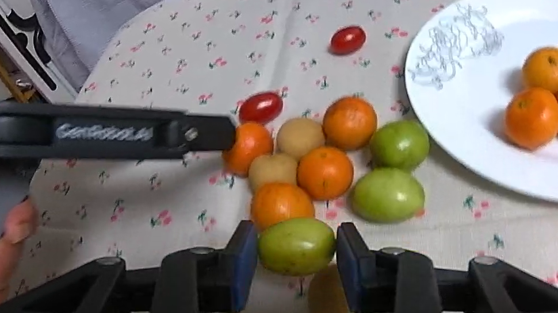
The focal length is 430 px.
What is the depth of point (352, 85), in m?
0.297
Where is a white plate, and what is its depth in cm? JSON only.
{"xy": [467, 54], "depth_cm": 27.5}
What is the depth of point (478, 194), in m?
0.207
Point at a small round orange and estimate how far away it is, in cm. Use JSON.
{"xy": [531, 114], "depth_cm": 19.7}
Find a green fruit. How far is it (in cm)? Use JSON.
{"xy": [388, 194], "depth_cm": 20.3}
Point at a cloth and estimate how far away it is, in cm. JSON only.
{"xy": [113, 212], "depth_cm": 28.0}
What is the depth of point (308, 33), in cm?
35.6
